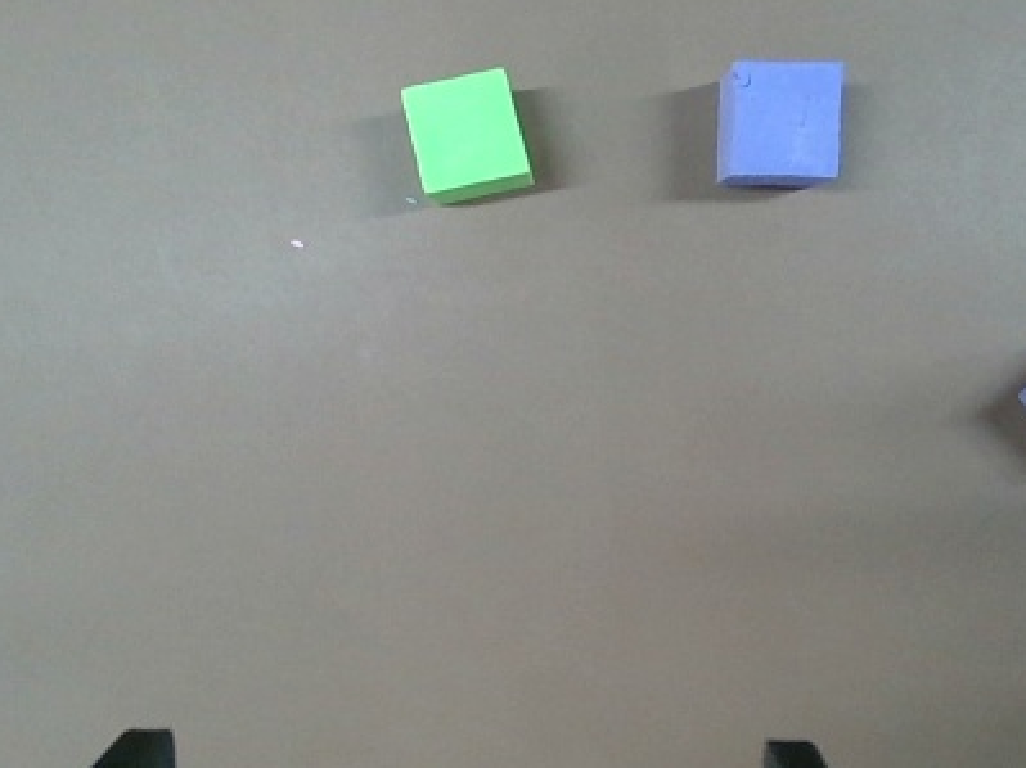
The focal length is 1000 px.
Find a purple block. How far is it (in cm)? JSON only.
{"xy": [777, 106], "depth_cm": 54.5}
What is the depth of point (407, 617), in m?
0.649
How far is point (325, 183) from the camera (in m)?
0.619
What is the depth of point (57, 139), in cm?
62.1
